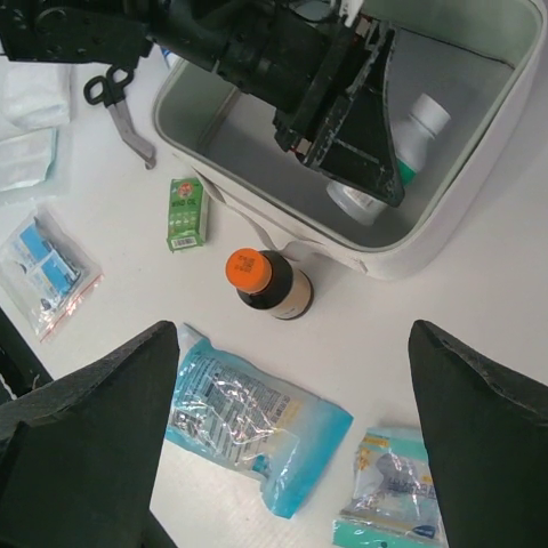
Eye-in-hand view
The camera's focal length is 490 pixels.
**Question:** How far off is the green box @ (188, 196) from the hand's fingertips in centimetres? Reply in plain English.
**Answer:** About 33 cm.

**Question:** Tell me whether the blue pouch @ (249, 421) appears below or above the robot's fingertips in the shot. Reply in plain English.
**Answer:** The blue pouch @ (249, 421) appears below the robot's fingertips in the shot.

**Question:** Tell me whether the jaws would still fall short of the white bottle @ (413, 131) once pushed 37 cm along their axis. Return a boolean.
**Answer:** False

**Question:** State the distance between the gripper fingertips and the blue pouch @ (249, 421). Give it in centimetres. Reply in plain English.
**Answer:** Close to 26 cm.

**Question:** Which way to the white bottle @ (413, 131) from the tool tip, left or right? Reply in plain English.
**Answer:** Easy: right.

